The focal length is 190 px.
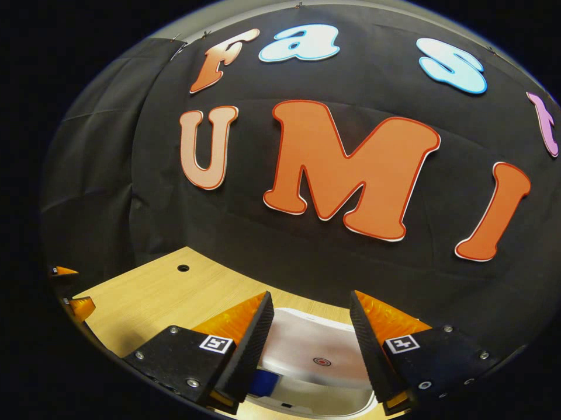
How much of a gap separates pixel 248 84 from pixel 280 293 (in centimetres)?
77.3

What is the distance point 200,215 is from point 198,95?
1.689 feet

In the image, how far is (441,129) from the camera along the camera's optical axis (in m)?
0.227

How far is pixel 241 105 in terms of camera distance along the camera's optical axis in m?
0.425

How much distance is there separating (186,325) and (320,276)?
461 mm

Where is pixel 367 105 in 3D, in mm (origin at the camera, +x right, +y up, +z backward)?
(160, 239, -286)

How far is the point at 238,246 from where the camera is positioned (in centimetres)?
64.0

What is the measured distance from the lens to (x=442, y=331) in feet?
0.152

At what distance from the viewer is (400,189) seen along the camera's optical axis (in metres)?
0.311

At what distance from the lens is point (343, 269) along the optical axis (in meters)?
0.455

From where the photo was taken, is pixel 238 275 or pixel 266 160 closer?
pixel 266 160

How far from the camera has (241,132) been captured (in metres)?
0.452

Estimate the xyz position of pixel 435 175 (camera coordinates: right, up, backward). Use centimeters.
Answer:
(29.5, 8.2, -26.8)

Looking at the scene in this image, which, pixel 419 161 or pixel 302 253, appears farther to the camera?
pixel 302 253

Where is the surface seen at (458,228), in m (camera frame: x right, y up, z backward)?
(0.383, -0.043, -0.269)

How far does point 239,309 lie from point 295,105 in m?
0.421

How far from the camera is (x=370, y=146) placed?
1.020ft

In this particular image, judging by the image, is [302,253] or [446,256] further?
[302,253]

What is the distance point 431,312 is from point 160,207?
116.9cm

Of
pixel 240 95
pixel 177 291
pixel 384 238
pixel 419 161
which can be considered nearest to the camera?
pixel 419 161

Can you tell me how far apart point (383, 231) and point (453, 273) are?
0.261m

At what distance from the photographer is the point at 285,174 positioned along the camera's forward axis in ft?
1.397

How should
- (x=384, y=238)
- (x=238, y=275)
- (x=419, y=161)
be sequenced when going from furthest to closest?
(x=238, y=275) > (x=384, y=238) > (x=419, y=161)
